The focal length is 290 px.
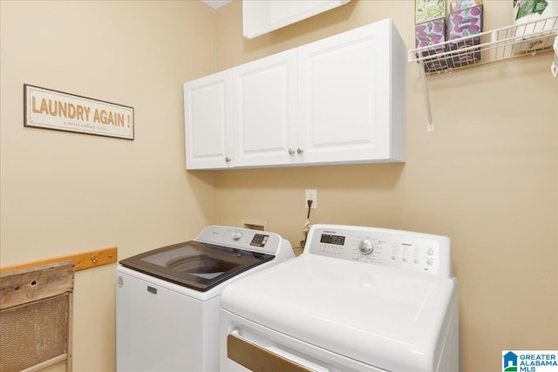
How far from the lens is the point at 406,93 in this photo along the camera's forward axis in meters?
1.49

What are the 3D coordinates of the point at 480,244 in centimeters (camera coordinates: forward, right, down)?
(133, 93, 27)

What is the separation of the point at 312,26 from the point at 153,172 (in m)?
1.38

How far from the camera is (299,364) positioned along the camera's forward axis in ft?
2.66

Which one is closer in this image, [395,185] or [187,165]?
[395,185]

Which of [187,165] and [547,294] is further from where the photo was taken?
[187,165]

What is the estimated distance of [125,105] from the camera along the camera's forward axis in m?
1.73

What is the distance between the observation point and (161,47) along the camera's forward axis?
1.92m

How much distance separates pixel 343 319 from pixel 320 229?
0.71 meters

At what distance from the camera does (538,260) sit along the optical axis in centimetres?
121

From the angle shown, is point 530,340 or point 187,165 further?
point 187,165

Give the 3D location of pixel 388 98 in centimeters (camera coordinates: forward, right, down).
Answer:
(126, 48, -38)

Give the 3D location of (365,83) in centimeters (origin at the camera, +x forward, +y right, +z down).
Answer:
(132, 39, -47)

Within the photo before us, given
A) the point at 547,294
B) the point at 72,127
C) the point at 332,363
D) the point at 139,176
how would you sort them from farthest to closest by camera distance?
the point at 139,176 > the point at 72,127 > the point at 547,294 > the point at 332,363

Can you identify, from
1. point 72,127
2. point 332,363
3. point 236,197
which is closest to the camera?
point 332,363

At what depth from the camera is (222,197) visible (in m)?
2.31

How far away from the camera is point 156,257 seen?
1.54m

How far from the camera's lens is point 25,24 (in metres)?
1.35

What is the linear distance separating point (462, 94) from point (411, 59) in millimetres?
317

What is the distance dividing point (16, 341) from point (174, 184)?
111 cm

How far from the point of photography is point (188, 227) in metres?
2.12

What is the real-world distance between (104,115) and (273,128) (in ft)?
3.13

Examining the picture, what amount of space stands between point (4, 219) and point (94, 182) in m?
0.41
